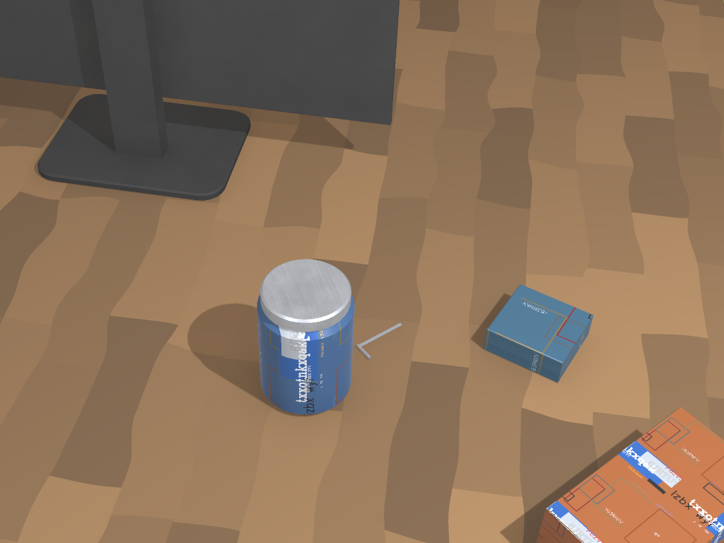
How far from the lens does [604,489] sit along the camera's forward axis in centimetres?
81.5

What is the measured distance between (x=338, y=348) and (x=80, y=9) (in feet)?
1.634

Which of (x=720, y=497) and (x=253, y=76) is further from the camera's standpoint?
(x=253, y=76)

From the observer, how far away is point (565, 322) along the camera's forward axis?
0.999 meters

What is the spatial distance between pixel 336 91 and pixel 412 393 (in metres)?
0.358

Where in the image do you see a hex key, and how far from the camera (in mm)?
(375, 338), 1011 mm

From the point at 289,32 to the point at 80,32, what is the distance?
0.771ft

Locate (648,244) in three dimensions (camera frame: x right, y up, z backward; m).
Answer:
(0.315, 0.029, -1.131)

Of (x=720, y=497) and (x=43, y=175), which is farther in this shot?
(x=43, y=175)

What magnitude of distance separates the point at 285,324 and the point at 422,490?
18.6cm

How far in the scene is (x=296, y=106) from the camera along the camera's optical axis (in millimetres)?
1148

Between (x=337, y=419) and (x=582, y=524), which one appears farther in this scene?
(x=337, y=419)

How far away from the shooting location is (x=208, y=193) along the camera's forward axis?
3.787 ft

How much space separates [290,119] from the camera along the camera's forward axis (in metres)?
1.280

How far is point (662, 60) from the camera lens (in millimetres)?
1413

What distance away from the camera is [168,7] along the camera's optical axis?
108.8cm

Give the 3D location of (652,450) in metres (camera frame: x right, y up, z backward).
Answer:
(0.239, -0.146, -0.845)

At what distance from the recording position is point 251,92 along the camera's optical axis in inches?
45.07

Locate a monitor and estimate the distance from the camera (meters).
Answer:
(193, 64), 1.132 meters
